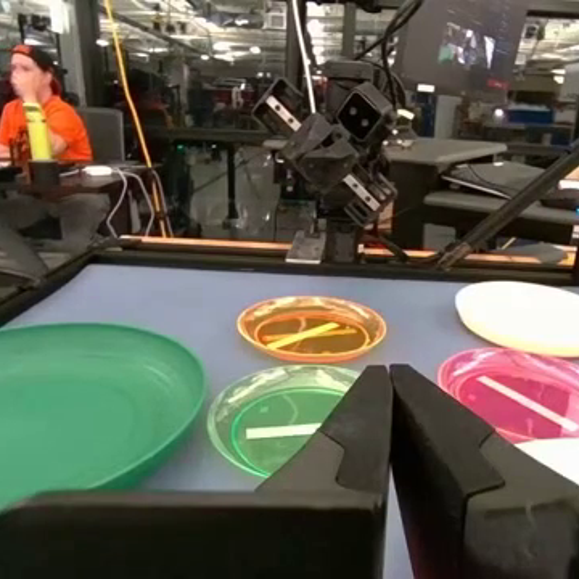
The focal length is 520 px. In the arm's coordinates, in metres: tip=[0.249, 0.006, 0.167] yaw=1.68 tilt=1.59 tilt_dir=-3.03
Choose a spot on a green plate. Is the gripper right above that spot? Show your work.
Green plate: pixel (7, 415)
Where the gripper would land: below the picture
Gap right in the picture ≈ -0.251 m
Gap up in the picture ≈ 0.247 m
Picture right, in the arm's axes = (cos(yaw), sin(yaw)) = (cos(1.68), sin(1.68)) = (-0.109, 0.994)
Picture up, in the arm's axes = (-sin(yaw), cos(yaw)) = (-0.994, -0.109)
Move = gap right × picture right + gap up × picture up = -0.251 × (-0.109, 0.994) + 0.247 × (-0.994, -0.109) = (-0.218, -0.276) m
Target = tip + move = (0.249, 0.006) + (-0.218, -0.276) = (0.031, -0.270) m
Length of the move = √((-0.218)² + (-0.276)²) = 0.352 m
Lined up (within 0.02 m)? 0.352 ≥ 0.02, so no
